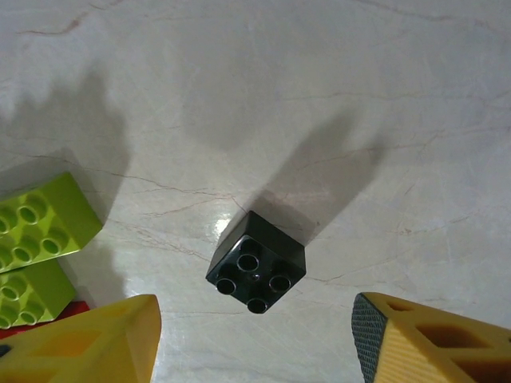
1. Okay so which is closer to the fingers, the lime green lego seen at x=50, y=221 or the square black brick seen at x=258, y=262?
the square black brick
